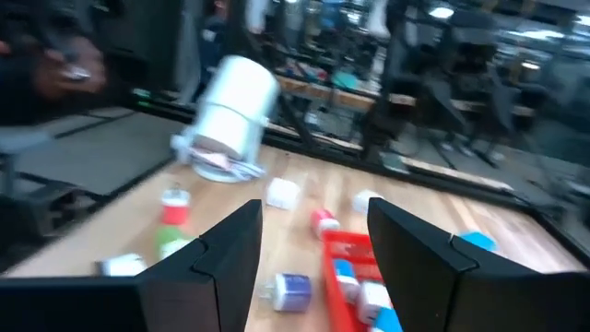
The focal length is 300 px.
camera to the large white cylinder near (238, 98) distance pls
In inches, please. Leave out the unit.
18.8
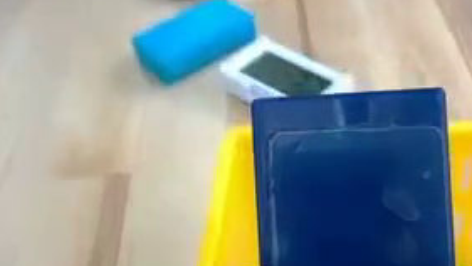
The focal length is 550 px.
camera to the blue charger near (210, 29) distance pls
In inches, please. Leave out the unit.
12.0
